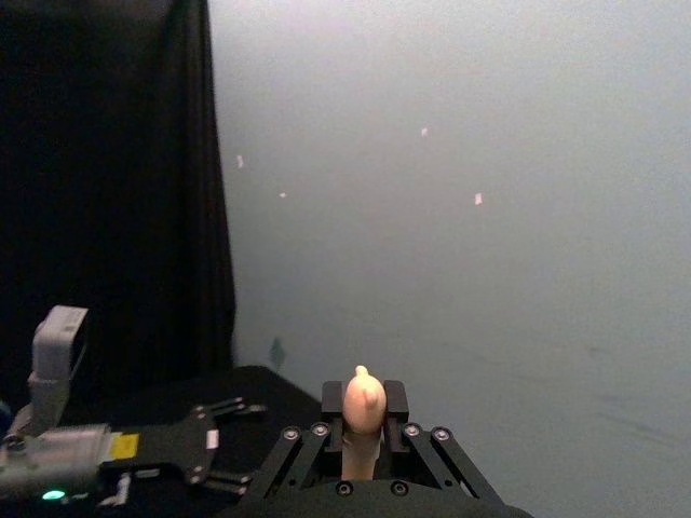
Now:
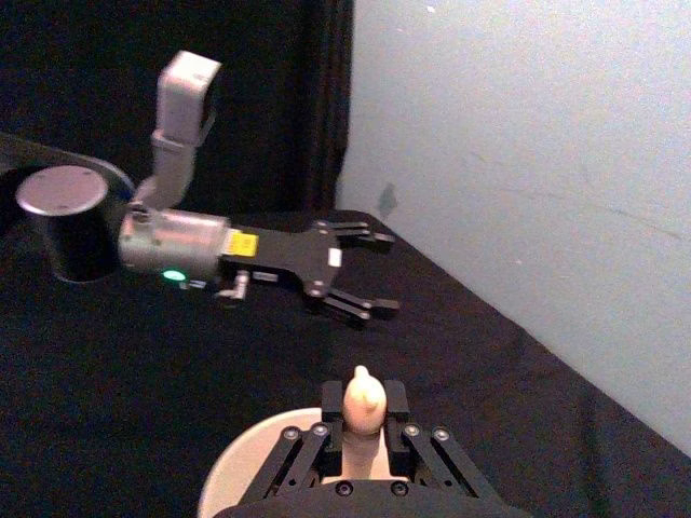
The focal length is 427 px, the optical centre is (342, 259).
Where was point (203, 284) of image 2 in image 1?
[86, 495]
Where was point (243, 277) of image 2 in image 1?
[125, 480]
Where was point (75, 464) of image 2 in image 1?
out of view
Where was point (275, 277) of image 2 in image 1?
[157, 472]
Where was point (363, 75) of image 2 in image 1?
[239, 244]
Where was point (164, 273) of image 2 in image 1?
[43, 495]
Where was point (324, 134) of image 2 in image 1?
[211, 299]
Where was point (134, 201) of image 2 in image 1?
[10, 433]
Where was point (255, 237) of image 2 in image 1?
[135, 436]
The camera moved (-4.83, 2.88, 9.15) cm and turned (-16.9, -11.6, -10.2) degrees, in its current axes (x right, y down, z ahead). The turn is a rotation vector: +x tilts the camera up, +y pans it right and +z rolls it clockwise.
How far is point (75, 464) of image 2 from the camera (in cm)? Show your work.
In image 1: out of view, so can't triangulate
Depth by eye ≈ 30.7 cm
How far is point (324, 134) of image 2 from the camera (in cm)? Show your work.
In image 1: (211, 299)
Lens distortion: small
Corrected for the turn = (211, 299) rotated by (16.9, 11.6, 10.2) degrees = (306, 157)
Parallax in y = 157 - 134 = 23 px
Pixels from centre = 157 - 259 = -102 px
Depth = (focal length * move down - pixels from centre * move ahead) / parallax = (427 * 2.88 - (-102) * 9.15) / 23 = (1229.76 - (-933.3)) / 23 = 2163.06 / 23 = 94.0 cm
